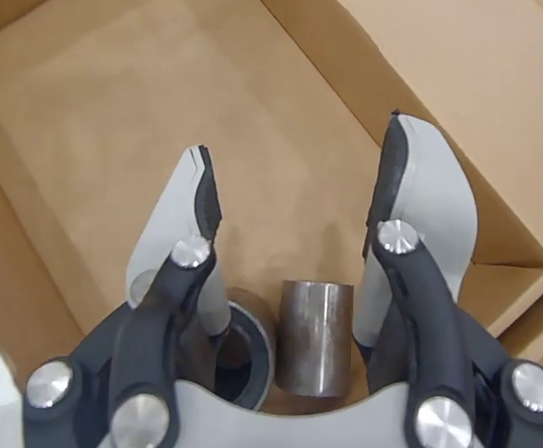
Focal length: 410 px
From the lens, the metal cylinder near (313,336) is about 18 centimeters away.
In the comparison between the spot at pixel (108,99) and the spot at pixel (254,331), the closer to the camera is the spot at pixel (254,331).
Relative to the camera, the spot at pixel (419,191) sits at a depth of 10 centimeters.
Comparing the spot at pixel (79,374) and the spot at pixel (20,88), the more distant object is the spot at pixel (20,88).
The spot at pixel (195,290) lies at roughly 9 centimeters from the camera.
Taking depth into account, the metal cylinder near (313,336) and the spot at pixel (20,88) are 23 centimeters apart.
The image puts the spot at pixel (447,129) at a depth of 18 centimeters.
